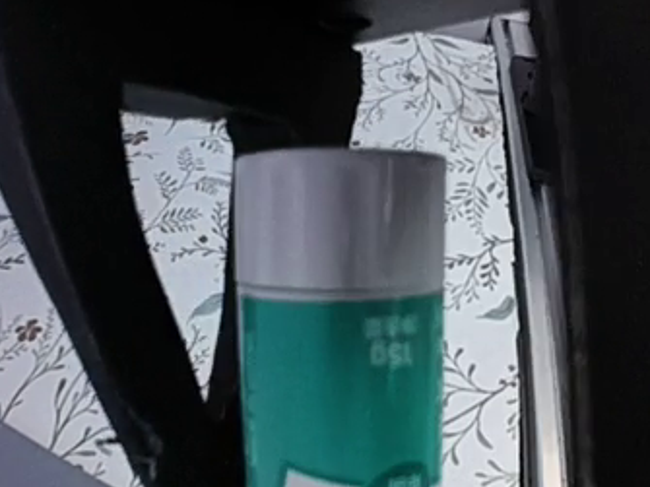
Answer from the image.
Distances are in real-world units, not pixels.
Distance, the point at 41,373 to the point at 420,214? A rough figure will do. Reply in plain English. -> Straight line: 272 millimetres.
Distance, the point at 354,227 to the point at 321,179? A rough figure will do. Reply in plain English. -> Straight line: 5 millimetres.
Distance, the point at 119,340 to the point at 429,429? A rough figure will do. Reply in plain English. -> Straight line: 35 millimetres.
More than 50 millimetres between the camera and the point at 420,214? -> yes
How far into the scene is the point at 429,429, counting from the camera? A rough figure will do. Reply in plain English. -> Somewhere near 67 millimetres.
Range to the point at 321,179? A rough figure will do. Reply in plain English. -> Its depth is about 61 millimetres.
